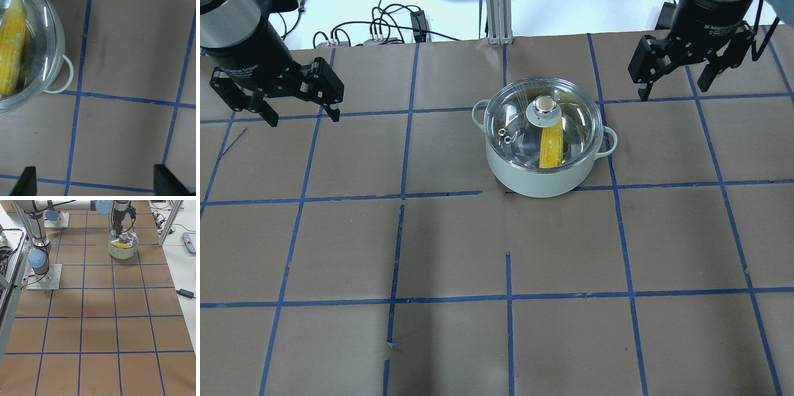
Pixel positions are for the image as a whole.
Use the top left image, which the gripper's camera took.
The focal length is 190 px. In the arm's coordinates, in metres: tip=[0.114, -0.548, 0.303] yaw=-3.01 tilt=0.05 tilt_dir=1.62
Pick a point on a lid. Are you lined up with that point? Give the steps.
Lid: pixel (39, 49)
Where the gripper would land: (85, 106)
Offset right in the image: about -0.093 m
Offset up in the image: about 0.127 m
Image right, in the arm's axes = (cos(yaw), sin(yaw)) = (cos(-3.01), sin(-3.01)) = (-0.991, -0.131)
Image up, in the arm's axes = (-sin(yaw), cos(yaw)) = (0.131, -0.991)
Move = offset right * image right + offset up * image up = -0.093 * (-0.991, -0.131) + 0.127 * (0.131, -0.991) = (0.109, -0.114) m
Target = tip + move = (0.114, -0.548) + (0.109, -0.114) = (0.223, -0.662) m
Length of the move = sqrt(0.109^2 + (-0.114)^2) = 0.158 m
Lined up (within 0.02 m)? 0.158 >= 0.02, so no
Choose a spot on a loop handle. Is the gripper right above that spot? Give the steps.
Loop handle: pixel (64, 76)
Where the gripper would land: (85, 106)
Offset right in the image: about -0.049 m
Offset up in the image: about 0.071 m
Image right, in the arm's axes = (cos(yaw), sin(yaw)) = (cos(-3.01), sin(-3.01)) = (-0.991, -0.131)
Image up, in the arm's axes = (-sin(yaw), cos(yaw)) = (0.131, -0.991)
Move = offset right * image right + offset up * image up = -0.049 * (-0.991, -0.131) + 0.071 * (0.131, -0.991) = (0.058, -0.064) m
Target = tip + move = (0.114, -0.548) + (0.058, -0.064) = (0.172, -0.612) m
Length of the move = sqrt(0.058^2 + (-0.064)^2) = 0.086 m
Lined up (within 0.02 m)? 0.086 >= 0.02, so no
